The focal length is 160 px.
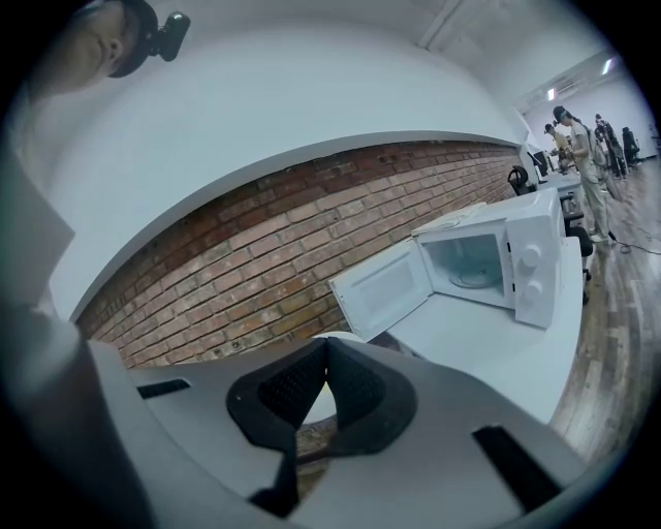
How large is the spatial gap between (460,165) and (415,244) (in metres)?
0.864

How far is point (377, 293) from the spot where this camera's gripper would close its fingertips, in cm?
42.4

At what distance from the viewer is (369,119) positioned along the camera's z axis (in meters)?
0.489

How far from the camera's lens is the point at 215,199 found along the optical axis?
0.509m

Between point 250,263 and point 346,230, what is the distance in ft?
1.276

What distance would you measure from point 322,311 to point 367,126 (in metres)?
0.743

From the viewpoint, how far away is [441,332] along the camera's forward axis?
357 millimetres

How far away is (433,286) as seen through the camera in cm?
55.5

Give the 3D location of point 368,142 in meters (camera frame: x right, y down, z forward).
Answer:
(0.155, -0.505, 0.556)

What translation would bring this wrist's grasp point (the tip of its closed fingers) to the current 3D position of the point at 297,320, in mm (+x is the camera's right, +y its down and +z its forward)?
(-120, 172, 457)

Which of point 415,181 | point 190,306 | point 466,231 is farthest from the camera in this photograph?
point 415,181

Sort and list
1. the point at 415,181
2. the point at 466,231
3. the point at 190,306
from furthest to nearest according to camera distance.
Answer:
the point at 415,181 > the point at 190,306 > the point at 466,231

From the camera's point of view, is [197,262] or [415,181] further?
[415,181]

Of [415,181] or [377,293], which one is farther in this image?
[415,181]

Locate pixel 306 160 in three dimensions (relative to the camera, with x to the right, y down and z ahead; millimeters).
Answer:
(-96, -387, 535)

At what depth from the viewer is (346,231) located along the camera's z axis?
613 mm

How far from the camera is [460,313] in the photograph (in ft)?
1.223

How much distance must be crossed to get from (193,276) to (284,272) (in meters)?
0.369

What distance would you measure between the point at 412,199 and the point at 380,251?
1.067ft

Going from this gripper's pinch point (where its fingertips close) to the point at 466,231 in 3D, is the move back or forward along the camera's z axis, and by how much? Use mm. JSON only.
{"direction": "forward", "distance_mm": 231}

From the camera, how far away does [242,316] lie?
525 millimetres

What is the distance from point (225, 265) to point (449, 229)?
0.758 meters

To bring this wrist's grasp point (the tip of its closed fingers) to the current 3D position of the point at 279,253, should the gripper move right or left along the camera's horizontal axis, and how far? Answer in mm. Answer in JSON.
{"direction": "left", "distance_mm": 185}

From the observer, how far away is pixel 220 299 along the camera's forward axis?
20.07 inches

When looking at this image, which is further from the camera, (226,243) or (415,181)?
(415,181)

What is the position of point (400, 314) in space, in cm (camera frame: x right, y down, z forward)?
(24.4, 18.8, 51.2)

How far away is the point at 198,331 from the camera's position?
48.5cm
